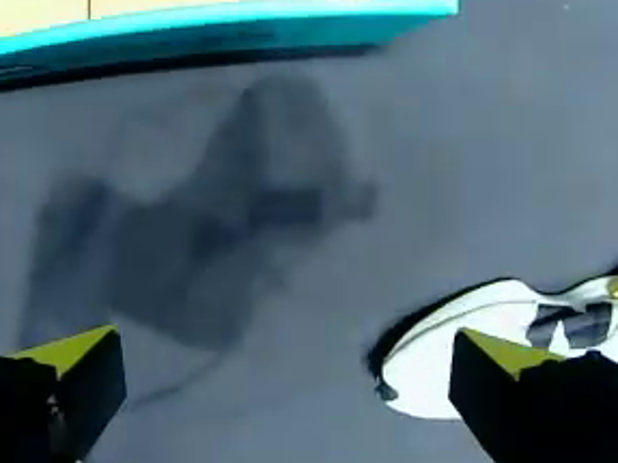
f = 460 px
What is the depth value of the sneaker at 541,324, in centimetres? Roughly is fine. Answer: 33 centimetres
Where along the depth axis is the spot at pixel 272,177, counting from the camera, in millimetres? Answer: 336 millimetres
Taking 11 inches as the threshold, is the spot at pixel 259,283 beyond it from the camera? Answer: Yes
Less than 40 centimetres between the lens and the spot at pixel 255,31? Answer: Yes
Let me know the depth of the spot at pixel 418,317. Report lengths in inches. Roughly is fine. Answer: 15 inches
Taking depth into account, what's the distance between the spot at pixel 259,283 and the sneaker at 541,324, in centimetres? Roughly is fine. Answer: 23 centimetres
